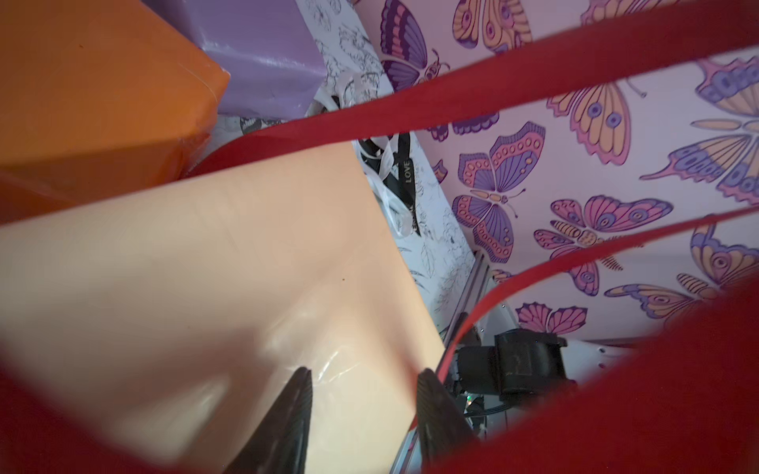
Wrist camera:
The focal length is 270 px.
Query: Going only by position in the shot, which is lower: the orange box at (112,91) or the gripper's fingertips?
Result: In the shot, the gripper's fingertips appear lower than the orange box at (112,91).
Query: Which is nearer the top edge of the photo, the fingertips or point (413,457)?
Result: The fingertips are nearer the top of the photo than point (413,457).
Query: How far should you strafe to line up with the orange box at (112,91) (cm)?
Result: 13.9 cm left.
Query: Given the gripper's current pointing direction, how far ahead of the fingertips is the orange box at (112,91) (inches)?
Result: Roughly 3.9 in ahead of the tips.
